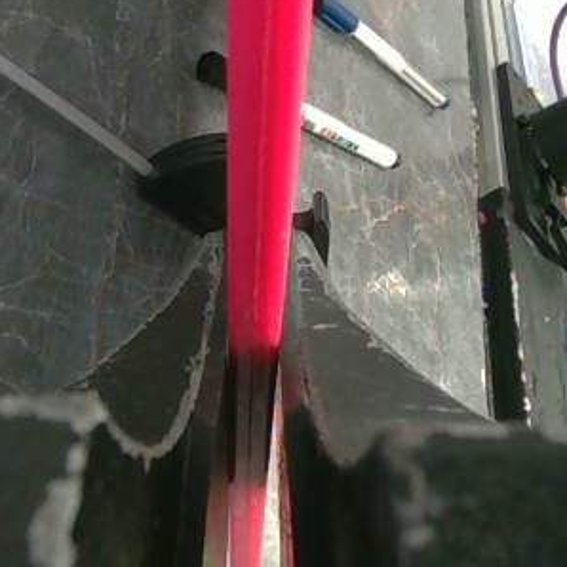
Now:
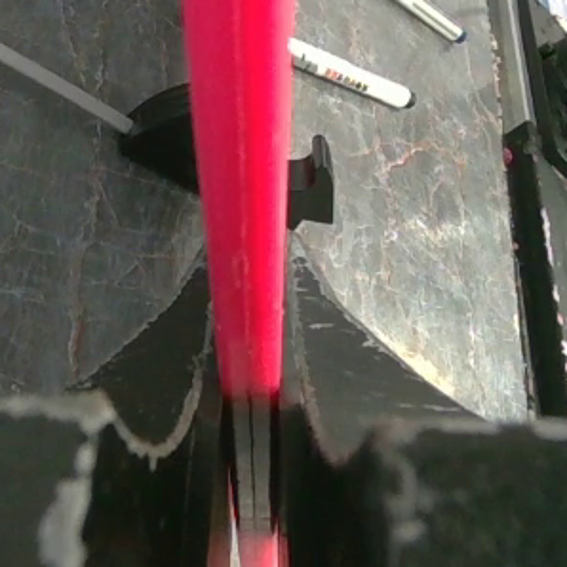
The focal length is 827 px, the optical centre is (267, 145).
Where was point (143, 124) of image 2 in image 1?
[161, 169]
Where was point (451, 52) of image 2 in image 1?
[435, 117]
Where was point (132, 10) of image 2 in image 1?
[153, 63]
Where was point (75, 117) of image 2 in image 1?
[101, 158]
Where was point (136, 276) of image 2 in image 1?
[148, 308]
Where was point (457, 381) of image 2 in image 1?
hidden
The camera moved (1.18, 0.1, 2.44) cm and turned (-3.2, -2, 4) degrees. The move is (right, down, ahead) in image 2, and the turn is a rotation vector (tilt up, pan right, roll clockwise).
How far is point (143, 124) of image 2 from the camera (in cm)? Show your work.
Same point in image 1: (161, 169)
Lens distortion: small
Corrected for the turn = (161, 169) rotated by (3.2, 2, -4) degrees = (191, 129)
Disparity in x = 191 - 143 = 48 px
Pixels from centre = 191 - 267 = -76 px
Depth = (focal length * move right - pixels from centre * move ahead) / disparity = (827 * 1.18 - (-76) * 2.44) / 48 = (975.86 - (-185.44)) / 48 = 1161.3 / 48 = 24.2 cm
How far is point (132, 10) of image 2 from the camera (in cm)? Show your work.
Same point in image 1: (153, 63)
Lens distortion: small
Corrected for the turn = (153, 63) rotated by (3.2, 2, -4) degrees = (175, 24)
Disparity in x = 175 - 132 = 43 px
Pixels from centre = 175 - 267 = -92 px
Depth = (focal length * move right - pixels from centre * move ahead) / disparity = (827 * 1.18 - (-92) * 2.44) / 43 = (975.86 - (-224.48)) / 43 = 1200.34 / 43 = 27.9 cm
